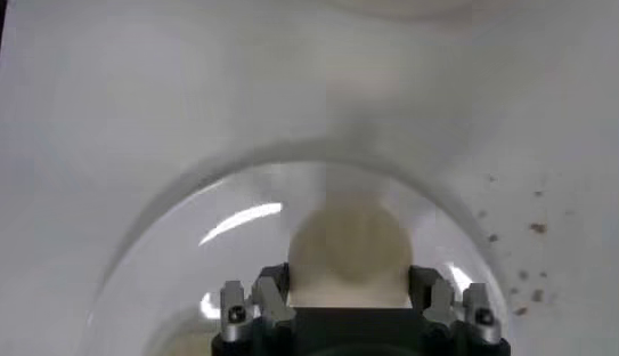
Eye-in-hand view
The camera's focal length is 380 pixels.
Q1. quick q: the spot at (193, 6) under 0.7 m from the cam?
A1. yes

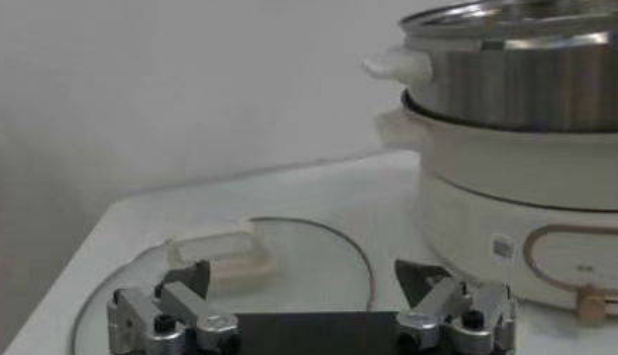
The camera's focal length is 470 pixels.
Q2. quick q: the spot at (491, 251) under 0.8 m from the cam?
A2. yes

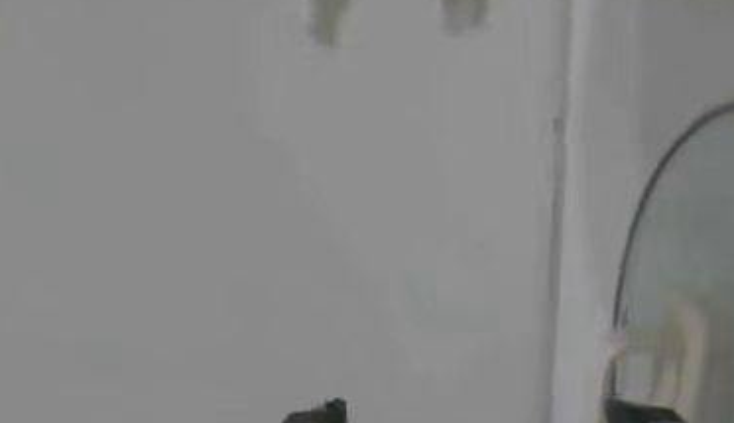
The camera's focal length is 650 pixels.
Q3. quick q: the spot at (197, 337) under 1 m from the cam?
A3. yes

